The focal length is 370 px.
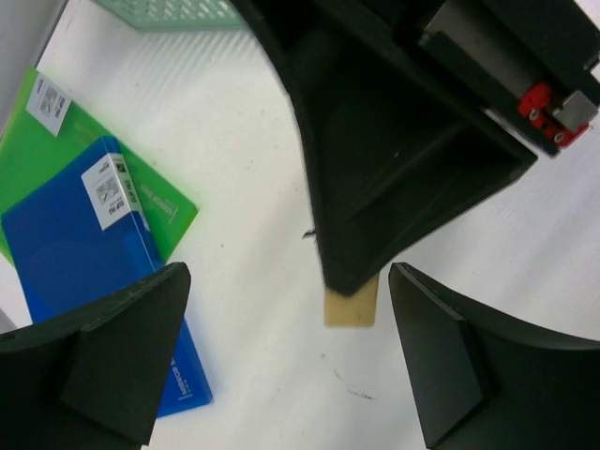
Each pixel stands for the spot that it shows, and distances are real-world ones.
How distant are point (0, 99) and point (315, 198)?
24.82 inches

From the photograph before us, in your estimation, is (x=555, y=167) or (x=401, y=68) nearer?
(x=401, y=68)

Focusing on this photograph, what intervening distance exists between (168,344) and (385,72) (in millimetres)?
106

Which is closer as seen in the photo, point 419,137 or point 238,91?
point 419,137

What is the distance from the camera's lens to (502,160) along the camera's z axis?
10.0cm

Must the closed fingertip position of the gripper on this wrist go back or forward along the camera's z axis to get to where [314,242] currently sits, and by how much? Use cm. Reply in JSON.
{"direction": "forward", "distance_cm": 20.7}

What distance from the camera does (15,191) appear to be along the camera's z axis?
1.617ft

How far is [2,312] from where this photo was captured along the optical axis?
510 mm

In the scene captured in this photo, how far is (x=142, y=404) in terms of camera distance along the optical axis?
0.103 metres

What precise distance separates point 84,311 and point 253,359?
11.95 inches

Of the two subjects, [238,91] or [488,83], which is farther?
[238,91]

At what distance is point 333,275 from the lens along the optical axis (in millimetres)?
130

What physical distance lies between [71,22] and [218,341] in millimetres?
444

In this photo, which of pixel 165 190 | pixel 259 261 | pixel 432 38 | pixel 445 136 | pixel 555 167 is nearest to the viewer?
pixel 432 38

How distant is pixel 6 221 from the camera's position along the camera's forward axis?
49.4 cm

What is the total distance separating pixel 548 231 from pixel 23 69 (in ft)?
2.228

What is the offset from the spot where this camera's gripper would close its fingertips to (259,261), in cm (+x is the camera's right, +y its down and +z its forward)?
(-3.8, 1.5, 22.6)

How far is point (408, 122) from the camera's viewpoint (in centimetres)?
10.0

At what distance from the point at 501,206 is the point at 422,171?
23.2 cm

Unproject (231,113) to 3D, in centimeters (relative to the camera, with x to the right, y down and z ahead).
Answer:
(-7.6, -12.3, 38.8)

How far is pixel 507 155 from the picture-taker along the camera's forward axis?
0.320ft

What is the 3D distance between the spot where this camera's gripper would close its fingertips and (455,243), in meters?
0.215

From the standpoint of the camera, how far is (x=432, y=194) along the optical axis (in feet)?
0.379

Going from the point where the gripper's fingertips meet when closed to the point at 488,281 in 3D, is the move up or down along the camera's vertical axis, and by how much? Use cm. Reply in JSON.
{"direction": "down", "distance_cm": 2.7}

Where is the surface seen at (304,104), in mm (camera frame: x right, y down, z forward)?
(0, -31, 90)

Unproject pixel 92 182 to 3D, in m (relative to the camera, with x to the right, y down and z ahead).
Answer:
(-0.241, -0.055, 0.416)

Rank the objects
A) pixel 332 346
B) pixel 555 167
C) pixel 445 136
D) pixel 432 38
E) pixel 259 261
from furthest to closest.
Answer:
pixel 259 261 > pixel 332 346 > pixel 555 167 > pixel 445 136 > pixel 432 38
